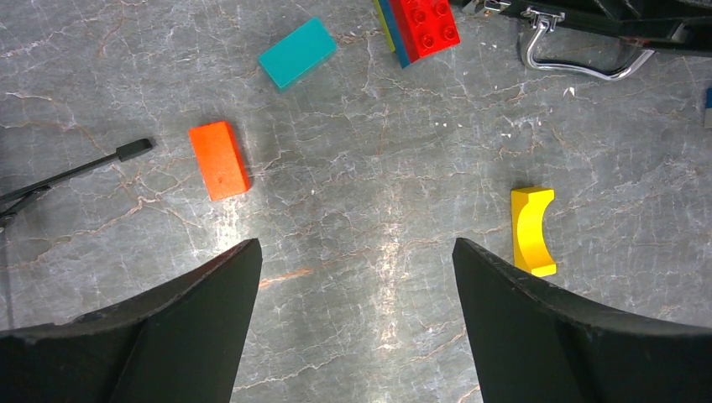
Is the orange block at (213, 140) still farther away than 5 centimetres along the line the tool tip is pointing? True or false? Answer: true
Looking at the image, does the orange block at (213, 140) sit to the right of the end effector? True or false? Answer: false
Ignoring left-right and up-down, how far ahead of the fingers along the approach axis is the yellow block at (532, 199)? Report lengths in centimetres. Just the number. Answer: 11.4
I need the distance from the fingertips to the teal brick at (302, 50). Report lengths in centimetres. Just the number. Answer: 16.2
